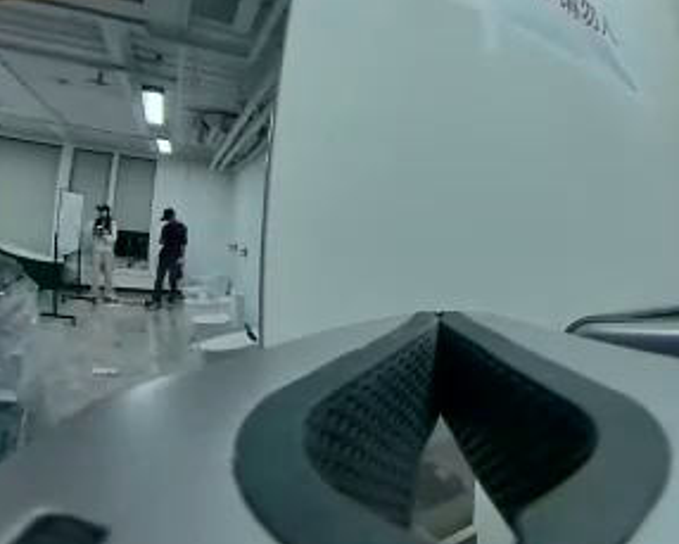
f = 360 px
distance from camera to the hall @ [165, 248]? Around 458.6 cm
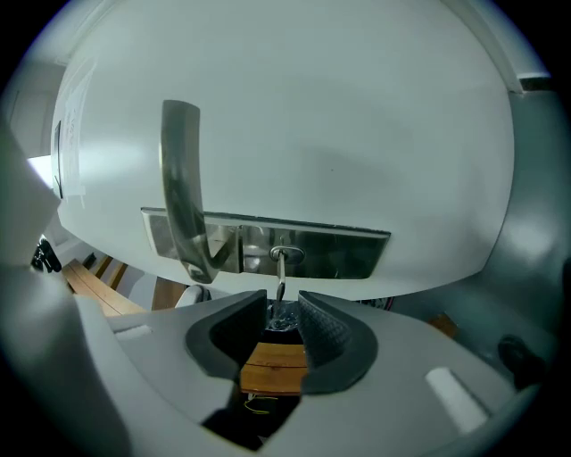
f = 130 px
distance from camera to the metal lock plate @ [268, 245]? Around 14.4 cm
